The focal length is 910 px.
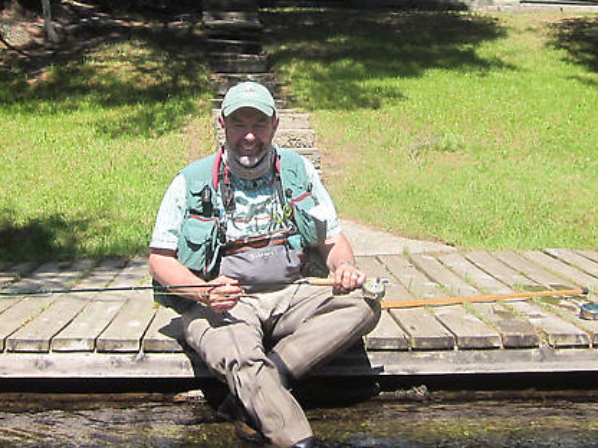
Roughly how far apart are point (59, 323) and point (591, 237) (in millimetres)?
4836

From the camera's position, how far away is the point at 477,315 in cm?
493

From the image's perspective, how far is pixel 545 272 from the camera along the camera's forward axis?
6.00 m

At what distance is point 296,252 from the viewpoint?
14.4 ft

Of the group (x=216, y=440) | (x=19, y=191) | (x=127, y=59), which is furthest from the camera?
(x=127, y=59)

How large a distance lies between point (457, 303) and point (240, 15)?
490 inches

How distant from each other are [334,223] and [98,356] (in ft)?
4.28

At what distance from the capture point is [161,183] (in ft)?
30.4

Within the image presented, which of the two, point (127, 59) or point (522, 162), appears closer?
point (522, 162)

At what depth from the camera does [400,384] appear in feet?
15.3

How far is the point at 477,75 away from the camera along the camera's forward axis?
45.9ft

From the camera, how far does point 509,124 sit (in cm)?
1162

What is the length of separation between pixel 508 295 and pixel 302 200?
65.1 inches

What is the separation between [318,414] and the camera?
172 inches

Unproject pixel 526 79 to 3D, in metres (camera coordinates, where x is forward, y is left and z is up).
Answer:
(13.81, -3.49, 2.22)

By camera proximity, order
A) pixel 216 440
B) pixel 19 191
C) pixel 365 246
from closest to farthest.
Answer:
pixel 216 440 < pixel 365 246 < pixel 19 191

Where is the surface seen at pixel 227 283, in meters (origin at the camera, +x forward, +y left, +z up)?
(4.01, 0.31, -0.26)

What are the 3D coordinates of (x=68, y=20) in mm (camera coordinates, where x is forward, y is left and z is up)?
(15735, 4071, 3587)

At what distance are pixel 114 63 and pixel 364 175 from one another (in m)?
5.71

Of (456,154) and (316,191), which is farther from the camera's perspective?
(456,154)

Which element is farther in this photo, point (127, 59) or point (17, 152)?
point (127, 59)

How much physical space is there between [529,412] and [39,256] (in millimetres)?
4338

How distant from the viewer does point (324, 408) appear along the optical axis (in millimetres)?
4450
